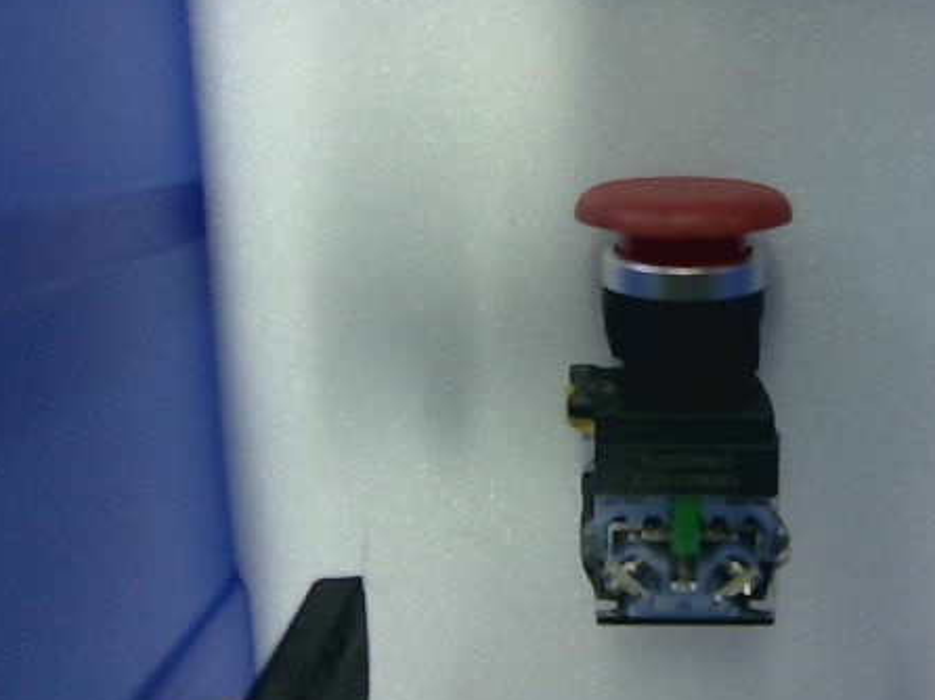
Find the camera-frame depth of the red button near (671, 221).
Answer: about 161 millimetres
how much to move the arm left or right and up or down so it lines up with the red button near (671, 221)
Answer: left: 0 millimetres, up: 61 millimetres
